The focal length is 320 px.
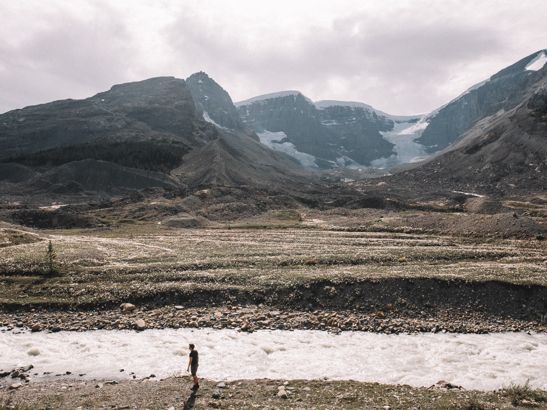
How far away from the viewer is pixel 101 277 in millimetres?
35228

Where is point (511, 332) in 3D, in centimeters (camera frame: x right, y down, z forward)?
(1822, 977, 2476)

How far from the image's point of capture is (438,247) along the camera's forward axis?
47.7 metres

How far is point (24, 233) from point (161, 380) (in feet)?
166

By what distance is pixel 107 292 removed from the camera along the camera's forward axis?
101 ft

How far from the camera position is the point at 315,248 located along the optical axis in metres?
50.6

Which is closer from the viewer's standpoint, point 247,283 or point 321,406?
point 321,406

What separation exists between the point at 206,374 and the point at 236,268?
20740mm

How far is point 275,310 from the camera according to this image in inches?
1122

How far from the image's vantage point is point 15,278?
3383 cm

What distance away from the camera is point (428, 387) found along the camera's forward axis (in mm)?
16963

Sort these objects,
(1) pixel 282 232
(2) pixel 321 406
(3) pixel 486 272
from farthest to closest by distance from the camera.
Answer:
1. (1) pixel 282 232
2. (3) pixel 486 272
3. (2) pixel 321 406

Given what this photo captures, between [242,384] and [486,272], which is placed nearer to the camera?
[242,384]

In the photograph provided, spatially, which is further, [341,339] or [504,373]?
[341,339]

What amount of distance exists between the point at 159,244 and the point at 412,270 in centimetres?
4063

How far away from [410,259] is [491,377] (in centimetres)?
2366

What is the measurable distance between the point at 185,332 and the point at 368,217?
63087 millimetres

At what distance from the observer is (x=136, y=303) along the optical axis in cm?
2981

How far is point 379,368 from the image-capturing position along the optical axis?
19.7 metres

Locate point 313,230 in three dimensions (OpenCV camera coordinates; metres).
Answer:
(9.14, 5.95, 72.69)

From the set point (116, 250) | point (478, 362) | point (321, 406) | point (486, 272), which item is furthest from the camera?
point (116, 250)

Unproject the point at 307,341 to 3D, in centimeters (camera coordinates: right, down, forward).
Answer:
(249, 993, 2334)

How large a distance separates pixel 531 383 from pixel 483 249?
30811 millimetres
